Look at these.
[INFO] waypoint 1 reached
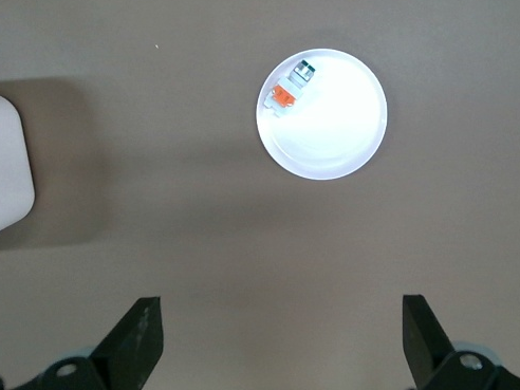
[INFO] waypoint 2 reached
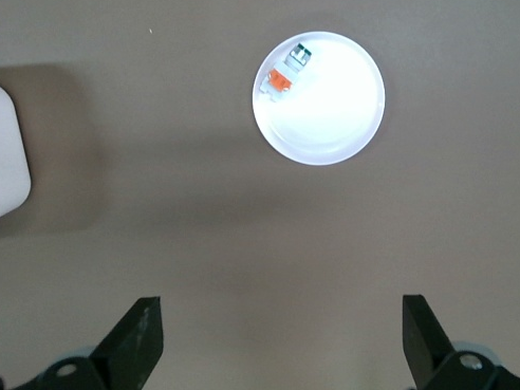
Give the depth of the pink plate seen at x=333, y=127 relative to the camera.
59.1cm
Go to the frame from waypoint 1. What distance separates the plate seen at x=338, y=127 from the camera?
59.4cm
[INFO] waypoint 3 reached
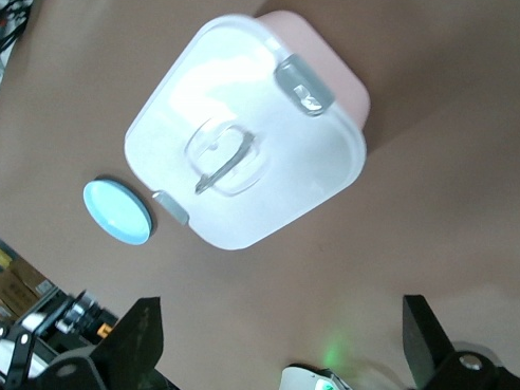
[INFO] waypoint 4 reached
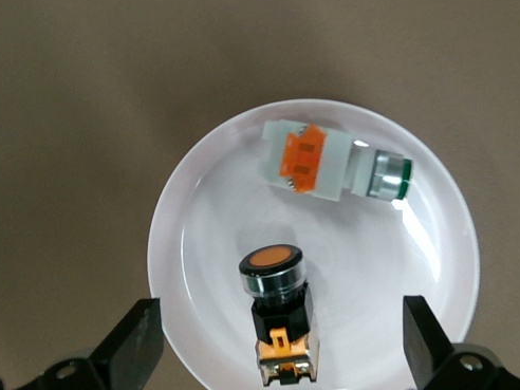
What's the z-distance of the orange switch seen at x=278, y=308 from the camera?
21.2cm
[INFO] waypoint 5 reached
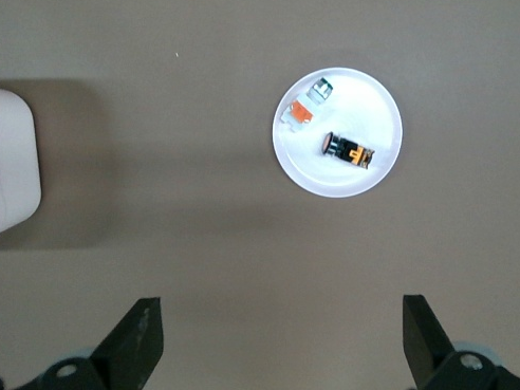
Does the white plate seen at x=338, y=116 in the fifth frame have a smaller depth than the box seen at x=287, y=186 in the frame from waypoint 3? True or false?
false
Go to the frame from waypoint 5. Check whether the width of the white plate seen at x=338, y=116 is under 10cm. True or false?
false
